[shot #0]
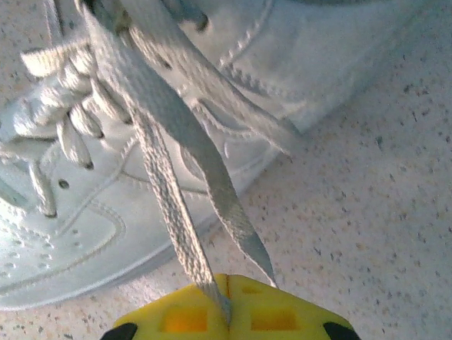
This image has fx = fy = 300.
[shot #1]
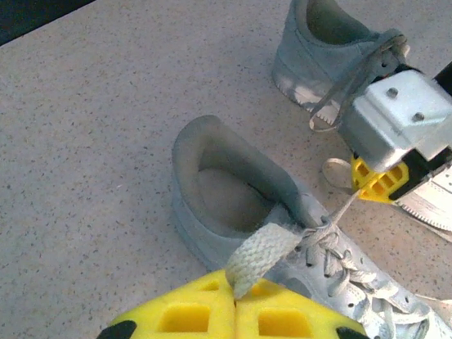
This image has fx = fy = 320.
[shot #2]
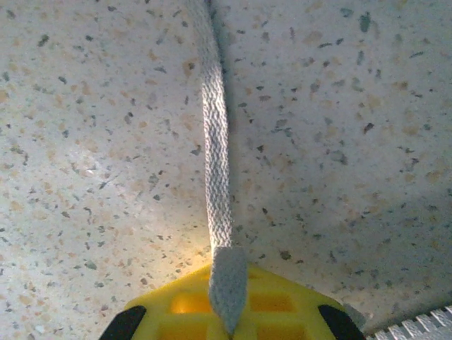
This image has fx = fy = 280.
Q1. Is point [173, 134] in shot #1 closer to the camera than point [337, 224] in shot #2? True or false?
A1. False.

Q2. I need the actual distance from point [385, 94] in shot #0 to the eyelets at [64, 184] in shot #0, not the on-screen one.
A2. About 6.4 inches.

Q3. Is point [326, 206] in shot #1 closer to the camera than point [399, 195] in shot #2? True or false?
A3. False.

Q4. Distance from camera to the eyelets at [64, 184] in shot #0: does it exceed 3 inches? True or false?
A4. True.

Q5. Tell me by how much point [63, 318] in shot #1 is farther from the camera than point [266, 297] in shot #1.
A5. About 7.1 inches.

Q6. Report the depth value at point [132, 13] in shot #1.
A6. About 18.7 inches.

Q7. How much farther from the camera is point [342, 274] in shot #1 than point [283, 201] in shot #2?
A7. 3.9 inches.

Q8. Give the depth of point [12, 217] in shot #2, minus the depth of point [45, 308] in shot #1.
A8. -6.3 inches.

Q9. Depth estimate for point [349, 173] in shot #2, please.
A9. About 3.4 inches.

